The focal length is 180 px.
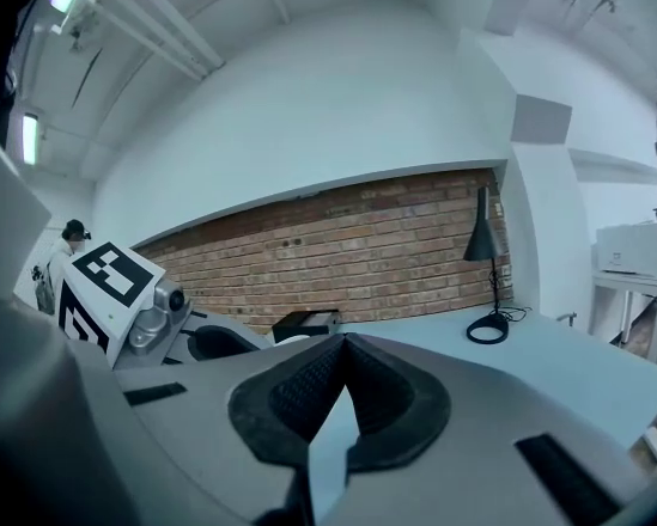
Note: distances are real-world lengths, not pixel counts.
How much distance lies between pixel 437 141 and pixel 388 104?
293mm

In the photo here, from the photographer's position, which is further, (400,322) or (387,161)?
(400,322)

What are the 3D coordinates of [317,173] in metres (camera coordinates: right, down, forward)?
(-0.053, -0.390, 0.737)

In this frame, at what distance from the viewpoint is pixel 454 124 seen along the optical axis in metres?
0.555

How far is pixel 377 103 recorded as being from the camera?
2.084 ft

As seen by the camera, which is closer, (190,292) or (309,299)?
(309,299)

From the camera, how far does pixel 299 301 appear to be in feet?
3.118

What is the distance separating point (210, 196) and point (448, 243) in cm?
129.5

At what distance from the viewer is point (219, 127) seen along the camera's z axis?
2.912 feet

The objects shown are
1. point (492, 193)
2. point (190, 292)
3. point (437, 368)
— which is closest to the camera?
point (437, 368)

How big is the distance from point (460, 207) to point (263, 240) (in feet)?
3.392

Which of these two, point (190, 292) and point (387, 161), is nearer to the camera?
point (387, 161)

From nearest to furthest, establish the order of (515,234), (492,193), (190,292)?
1. (515,234)
2. (492,193)
3. (190,292)

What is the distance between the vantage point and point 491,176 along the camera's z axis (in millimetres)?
634

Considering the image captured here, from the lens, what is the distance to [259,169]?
816 millimetres

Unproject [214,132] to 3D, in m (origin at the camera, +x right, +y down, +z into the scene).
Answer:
(-0.756, -0.816, 0.899)

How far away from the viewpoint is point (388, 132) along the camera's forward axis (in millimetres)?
639

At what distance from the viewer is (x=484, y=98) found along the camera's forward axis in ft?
1.492

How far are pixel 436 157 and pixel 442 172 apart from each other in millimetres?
150

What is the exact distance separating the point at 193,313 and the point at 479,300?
3.372 feet

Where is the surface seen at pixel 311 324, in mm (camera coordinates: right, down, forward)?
(-71, 255, 737)

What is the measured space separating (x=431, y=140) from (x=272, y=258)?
3.196ft

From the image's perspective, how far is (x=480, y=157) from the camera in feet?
1.774
